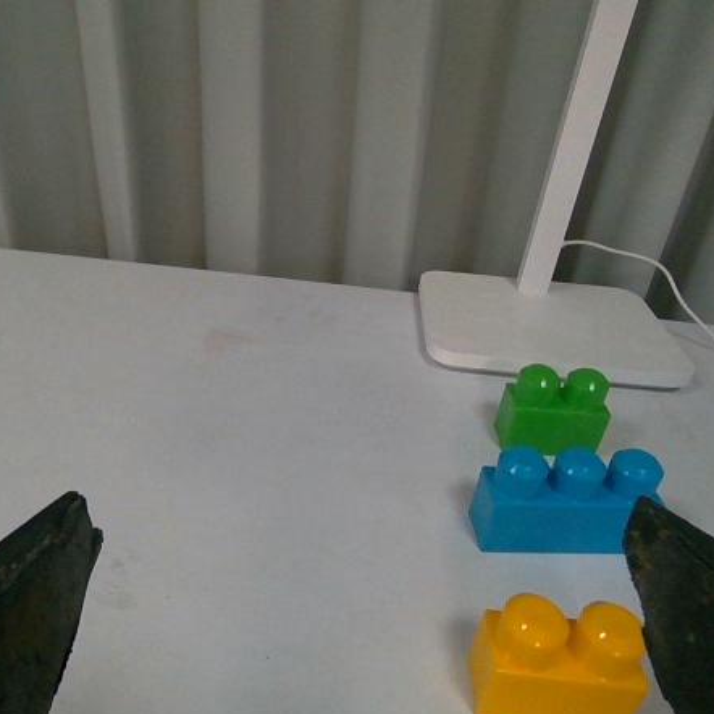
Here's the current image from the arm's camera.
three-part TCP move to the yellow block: 9.7 centimetres to the right, 15.4 centimetres down, 9.0 centimetres forward
